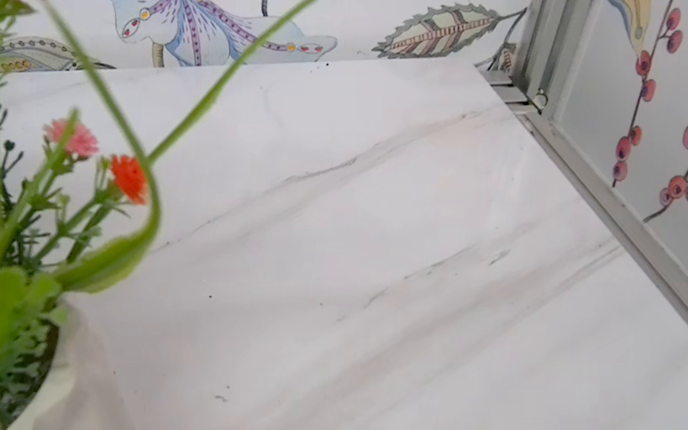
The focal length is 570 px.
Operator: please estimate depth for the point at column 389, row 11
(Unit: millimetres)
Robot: Around 467 millimetres.
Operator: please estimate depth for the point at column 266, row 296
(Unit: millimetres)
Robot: Around 261 millimetres.
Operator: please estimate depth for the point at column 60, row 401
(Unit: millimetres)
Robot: Around 120 millimetres.
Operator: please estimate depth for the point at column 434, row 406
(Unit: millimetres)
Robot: Around 221 millimetres.
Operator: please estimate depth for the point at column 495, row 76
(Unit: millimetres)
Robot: Around 503 millimetres.
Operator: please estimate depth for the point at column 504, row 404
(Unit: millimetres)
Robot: Around 226 millimetres.
